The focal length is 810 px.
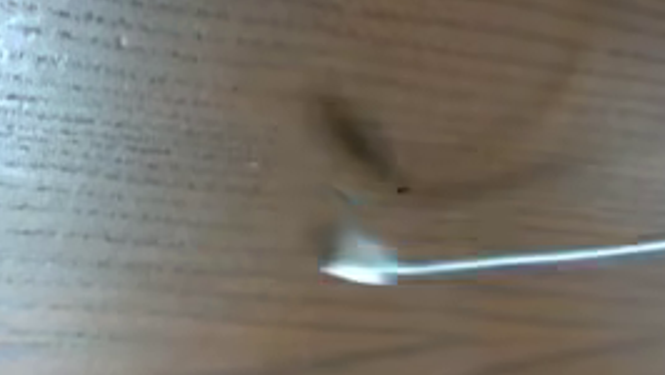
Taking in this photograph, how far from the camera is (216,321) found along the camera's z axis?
196 millimetres

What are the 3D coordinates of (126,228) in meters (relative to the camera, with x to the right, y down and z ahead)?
(-0.042, 0.008, 0.161)

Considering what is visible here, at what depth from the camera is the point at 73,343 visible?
18.5cm

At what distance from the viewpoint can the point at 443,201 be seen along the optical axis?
0.188 meters

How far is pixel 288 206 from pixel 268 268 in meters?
0.021

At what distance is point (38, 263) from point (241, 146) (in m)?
0.050

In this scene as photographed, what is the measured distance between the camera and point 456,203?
0.190 meters

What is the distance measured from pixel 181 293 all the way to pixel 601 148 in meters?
0.097

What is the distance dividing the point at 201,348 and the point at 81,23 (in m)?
0.106

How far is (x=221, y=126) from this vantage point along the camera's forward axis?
14.8cm

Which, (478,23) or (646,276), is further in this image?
(646,276)

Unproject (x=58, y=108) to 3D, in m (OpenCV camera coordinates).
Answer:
(-0.046, -0.013, 0.132)

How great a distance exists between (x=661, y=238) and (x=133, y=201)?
14.3 centimetres

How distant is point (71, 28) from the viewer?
0.122 metres

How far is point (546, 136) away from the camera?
182 millimetres

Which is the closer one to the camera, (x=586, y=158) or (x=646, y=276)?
(x=586, y=158)

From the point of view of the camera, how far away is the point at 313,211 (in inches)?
6.91

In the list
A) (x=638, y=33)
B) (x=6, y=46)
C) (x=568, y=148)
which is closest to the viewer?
(x=6, y=46)

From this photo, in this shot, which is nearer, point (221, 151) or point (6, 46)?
point (6, 46)

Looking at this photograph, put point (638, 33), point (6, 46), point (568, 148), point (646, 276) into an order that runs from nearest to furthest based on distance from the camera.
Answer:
1. point (6, 46)
2. point (638, 33)
3. point (568, 148)
4. point (646, 276)

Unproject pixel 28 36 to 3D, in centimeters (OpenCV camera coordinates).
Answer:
(-4.7, -2.4, 12.0)

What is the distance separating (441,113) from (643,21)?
0.039m

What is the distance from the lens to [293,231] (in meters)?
0.179
